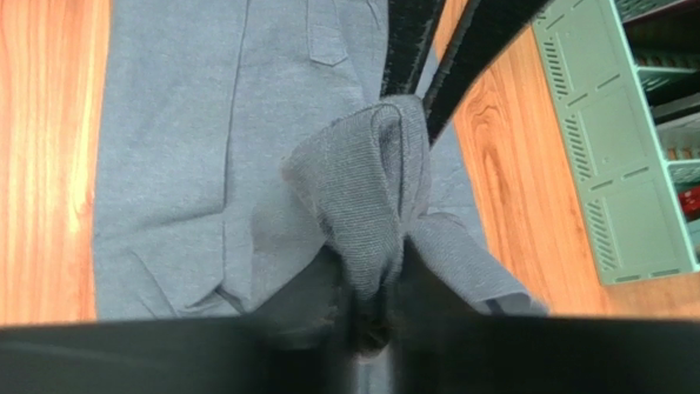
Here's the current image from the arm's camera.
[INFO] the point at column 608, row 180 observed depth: 42 centimeters
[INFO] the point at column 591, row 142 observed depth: 43 centimeters
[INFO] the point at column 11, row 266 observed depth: 29 centimeters
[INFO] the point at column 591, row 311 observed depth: 42 centimeters
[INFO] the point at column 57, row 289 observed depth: 30 centimeters
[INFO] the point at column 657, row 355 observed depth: 3 centimeters
